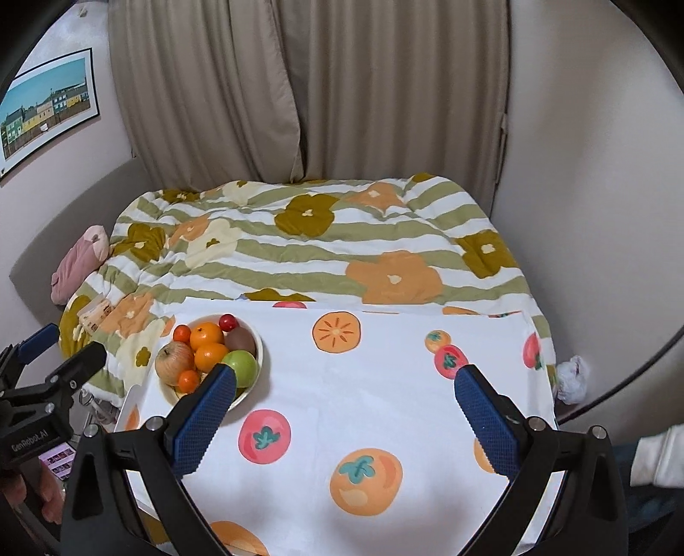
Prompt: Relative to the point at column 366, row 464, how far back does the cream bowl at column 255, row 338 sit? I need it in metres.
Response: Compared with the point at column 366, row 464, the cream bowl at column 255, row 338 is farther from the lens by 0.109 m.

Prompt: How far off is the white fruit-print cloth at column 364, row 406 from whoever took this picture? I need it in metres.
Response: From the lens, the white fruit-print cloth at column 364, row 406 is about 0.346 m away.

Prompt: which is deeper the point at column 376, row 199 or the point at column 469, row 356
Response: Between the point at column 376, row 199 and the point at column 469, row 356, the one lying at greater depth is the point at column 376, row 199.

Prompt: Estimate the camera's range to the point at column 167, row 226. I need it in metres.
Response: The point at column 167, row 226 appears at a camera distance of 1.025 m.

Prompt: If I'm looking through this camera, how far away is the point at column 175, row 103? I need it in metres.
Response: Along the camera's viewing axis, the point at column 175, row 103 is 0.945 m out.

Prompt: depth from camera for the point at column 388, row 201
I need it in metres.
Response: The depth of the point at column 388, row 201 is 1.089 m.

